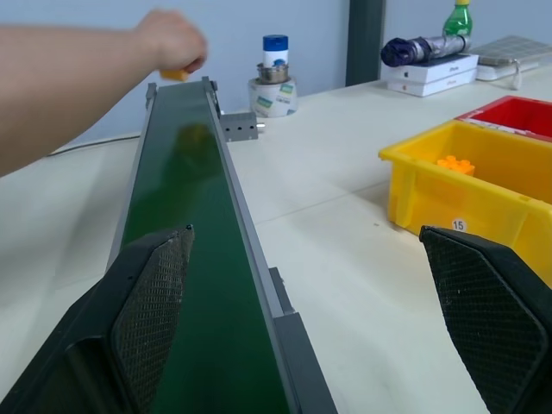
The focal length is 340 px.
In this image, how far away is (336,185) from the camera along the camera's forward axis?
40.8 cm

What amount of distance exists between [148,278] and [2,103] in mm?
212

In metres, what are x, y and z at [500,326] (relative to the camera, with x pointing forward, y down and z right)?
(0.068, 0.024, 0.045)

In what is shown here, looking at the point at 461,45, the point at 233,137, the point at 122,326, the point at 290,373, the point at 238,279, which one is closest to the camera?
the point at 122,326

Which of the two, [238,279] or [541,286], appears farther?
[238,279]

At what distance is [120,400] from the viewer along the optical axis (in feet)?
0.203

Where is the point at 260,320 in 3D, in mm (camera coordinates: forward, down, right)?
(157, 52, -7)

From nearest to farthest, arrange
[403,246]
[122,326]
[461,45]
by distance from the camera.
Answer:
[122,326]
[403,246]
[461,45]

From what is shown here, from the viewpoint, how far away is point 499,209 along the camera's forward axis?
0.238 m

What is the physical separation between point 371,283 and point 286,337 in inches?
5.47

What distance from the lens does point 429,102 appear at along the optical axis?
0.650 metres

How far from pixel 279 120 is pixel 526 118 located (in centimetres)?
36.8

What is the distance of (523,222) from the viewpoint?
22.9 cm

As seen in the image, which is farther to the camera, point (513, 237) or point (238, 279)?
point (513, 237)

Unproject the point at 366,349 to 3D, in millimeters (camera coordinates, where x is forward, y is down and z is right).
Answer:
(216, 90, 58)

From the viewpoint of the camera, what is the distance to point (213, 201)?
251 millimetres

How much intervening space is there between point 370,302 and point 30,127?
26.9 centimetres

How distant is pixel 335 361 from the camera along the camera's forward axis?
210 mm

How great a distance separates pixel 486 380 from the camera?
0.073 m

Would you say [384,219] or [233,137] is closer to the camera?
[384,219]

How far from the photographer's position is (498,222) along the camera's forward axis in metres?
0.243

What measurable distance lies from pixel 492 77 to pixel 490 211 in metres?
0.641

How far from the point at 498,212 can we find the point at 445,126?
5.60 inches
